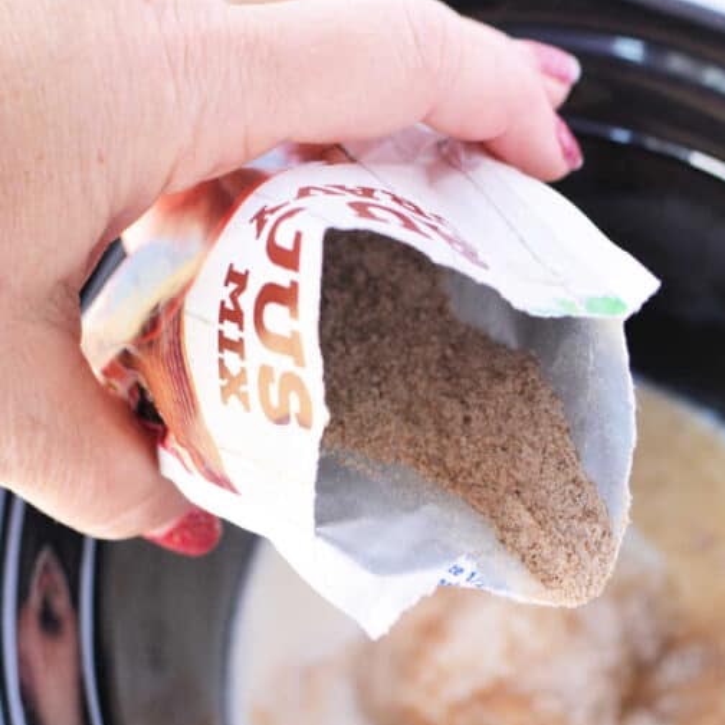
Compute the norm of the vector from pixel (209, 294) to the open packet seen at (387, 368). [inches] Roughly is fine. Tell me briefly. Going straight from pixel (209, 294) to the open packet seen at (387, 368) covers 2 in.
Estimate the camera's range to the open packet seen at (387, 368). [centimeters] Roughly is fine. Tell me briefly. The camera is separated from the open packet seen at (387, 368) by 41 cm.
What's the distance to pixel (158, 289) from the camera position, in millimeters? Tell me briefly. Relative to the camera, pixel (158, 289) sits at a depth of 400 mm.
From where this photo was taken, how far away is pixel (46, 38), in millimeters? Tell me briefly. From where the picture was taken, pixel (46, 38) is about 357 mm away.
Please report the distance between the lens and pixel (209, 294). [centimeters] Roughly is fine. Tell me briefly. The z-distance from the camera to pixel (209, 294) is 38 cm.
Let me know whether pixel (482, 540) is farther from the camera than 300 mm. Yes.
